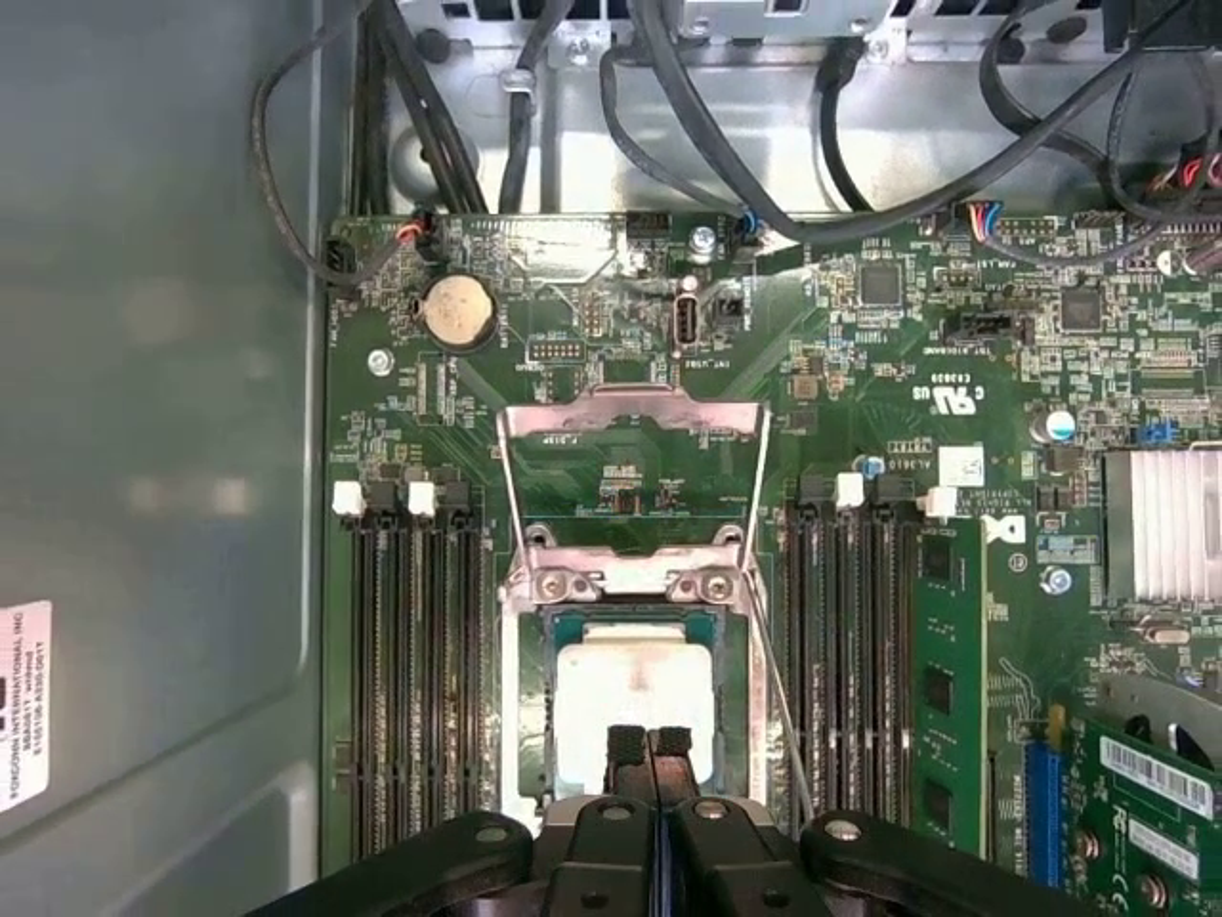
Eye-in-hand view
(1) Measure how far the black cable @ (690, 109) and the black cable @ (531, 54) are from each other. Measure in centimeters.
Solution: about 9.2 centimetres
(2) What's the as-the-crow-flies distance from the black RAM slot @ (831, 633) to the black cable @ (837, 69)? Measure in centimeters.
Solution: about 16.8 centimetres
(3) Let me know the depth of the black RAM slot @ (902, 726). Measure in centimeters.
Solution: about 21.1 centimetres
